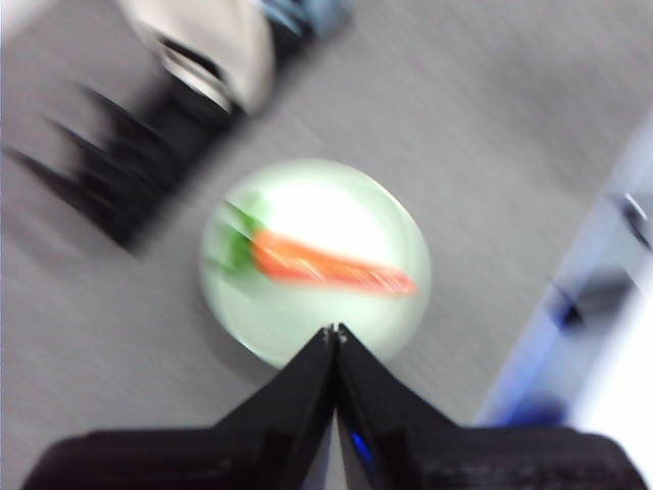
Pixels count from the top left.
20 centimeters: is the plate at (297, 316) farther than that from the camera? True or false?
true

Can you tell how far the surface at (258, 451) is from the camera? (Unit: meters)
about 0.054 meters

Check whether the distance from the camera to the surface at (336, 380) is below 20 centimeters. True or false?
true

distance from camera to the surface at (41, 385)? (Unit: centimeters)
about 42.7 centimeters

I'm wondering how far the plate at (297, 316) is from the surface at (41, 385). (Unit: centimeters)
about 24.2 centimeters

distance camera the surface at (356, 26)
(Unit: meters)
about 0.596 meters

